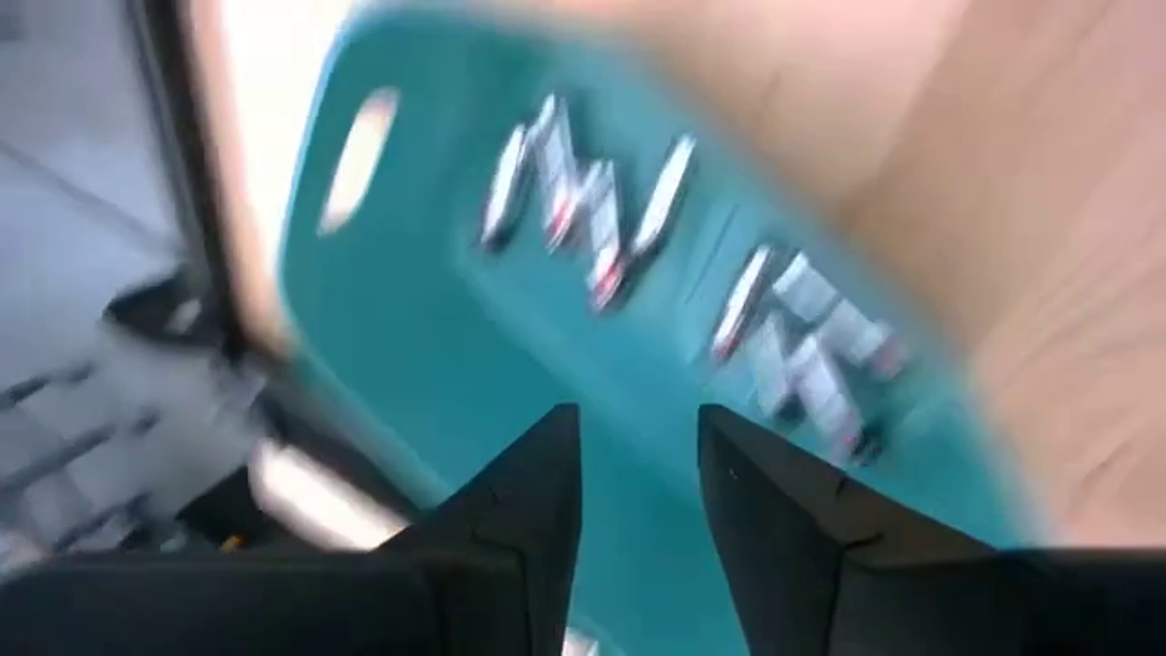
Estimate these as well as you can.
how wide would u say the silvery battery at 808,294 is
Give it in inches. -> approximately 0.7 in
Compare the depth of the silvery battery at 808,294 and the teal tray at 456,338. Which is farther? -> the teal tray
If I drew a straight line from the silver Energizer battery at 552,124 to the teal tray at 456,338, how long would it be in inches? -> approximately 3.6 in
